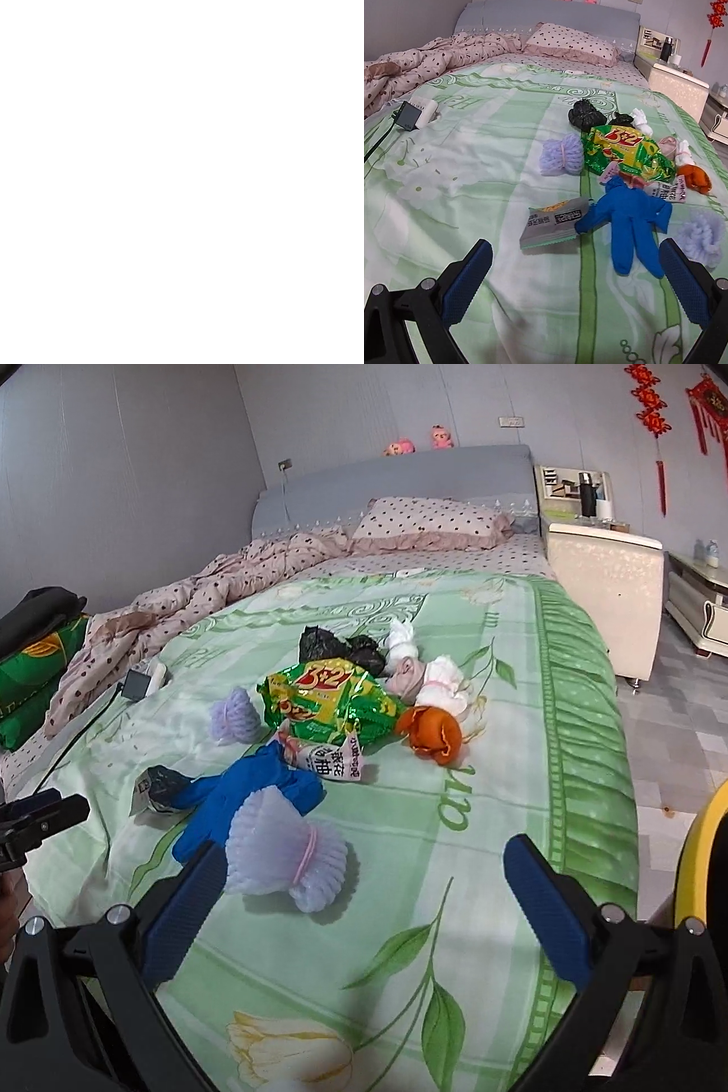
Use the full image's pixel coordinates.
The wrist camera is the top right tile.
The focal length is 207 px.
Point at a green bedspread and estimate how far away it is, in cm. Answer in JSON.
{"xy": [474, 178], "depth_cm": 28.8}
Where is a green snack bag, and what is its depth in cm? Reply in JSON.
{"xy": [625, 152], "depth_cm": 36.0}
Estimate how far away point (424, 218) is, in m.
0.20
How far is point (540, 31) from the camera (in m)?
1.42
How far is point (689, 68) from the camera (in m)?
1.97
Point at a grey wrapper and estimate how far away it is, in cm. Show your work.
Location: (553, 223)
Endpoints: (552, 206), (560, 242)
Size in the image = √((560 − 552)² + (242 − 206)²) = 37 px
Real size ≈ 3.5 cm
Depth = focal length × real size / size in the image = 207 × 3.5 / 37 = 19.6 cm
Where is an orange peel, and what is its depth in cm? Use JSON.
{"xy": [696, 178], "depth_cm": 32.0}
